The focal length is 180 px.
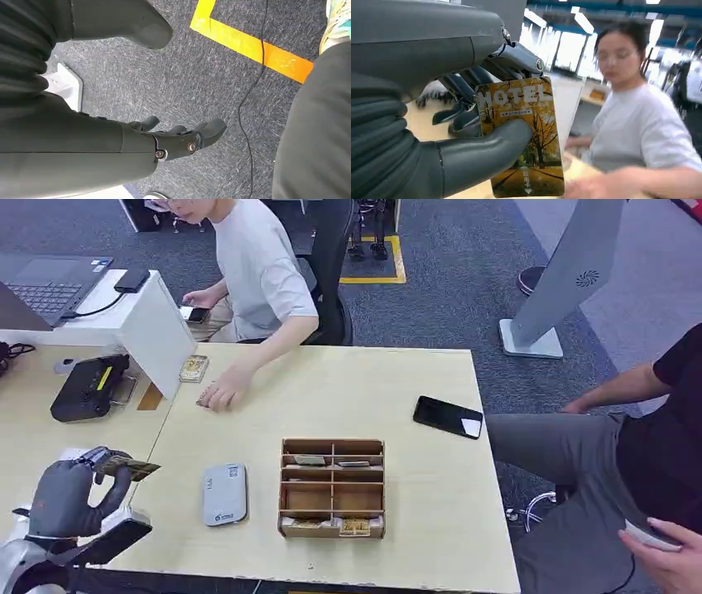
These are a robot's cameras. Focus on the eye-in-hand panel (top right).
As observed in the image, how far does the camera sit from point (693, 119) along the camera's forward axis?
4.754ft

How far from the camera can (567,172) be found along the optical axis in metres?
0.488
